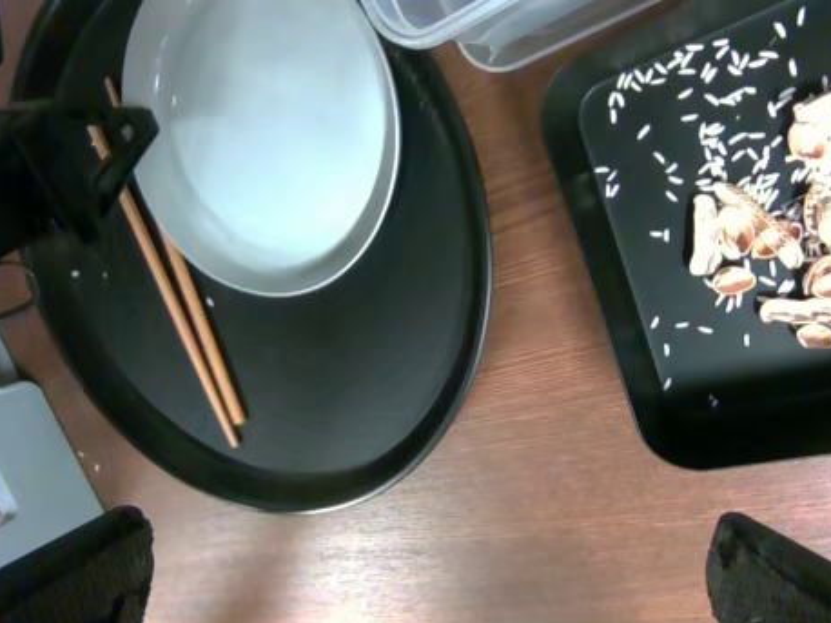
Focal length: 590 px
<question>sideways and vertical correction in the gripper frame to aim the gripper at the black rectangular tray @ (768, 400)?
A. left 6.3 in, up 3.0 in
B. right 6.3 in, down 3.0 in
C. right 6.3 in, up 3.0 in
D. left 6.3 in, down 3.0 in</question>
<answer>B</answer>
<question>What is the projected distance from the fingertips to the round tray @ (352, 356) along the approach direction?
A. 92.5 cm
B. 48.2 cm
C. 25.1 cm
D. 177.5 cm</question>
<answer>C</answer>
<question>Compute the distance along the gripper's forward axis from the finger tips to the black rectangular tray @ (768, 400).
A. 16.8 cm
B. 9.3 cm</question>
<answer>A</answer>
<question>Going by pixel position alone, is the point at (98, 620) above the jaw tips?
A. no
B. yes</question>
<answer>A</answer>
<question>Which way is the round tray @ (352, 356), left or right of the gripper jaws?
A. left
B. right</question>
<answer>A</answer>
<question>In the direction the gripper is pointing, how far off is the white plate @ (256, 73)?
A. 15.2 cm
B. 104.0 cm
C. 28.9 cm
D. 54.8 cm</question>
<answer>C</answer>
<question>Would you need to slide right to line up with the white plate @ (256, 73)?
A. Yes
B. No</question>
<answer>B</answer>
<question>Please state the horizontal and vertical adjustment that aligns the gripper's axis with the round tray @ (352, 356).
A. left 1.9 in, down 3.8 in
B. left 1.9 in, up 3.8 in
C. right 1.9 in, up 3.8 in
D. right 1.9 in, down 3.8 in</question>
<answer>A</answer>
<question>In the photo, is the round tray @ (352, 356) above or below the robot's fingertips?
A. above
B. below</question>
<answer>A</answer>
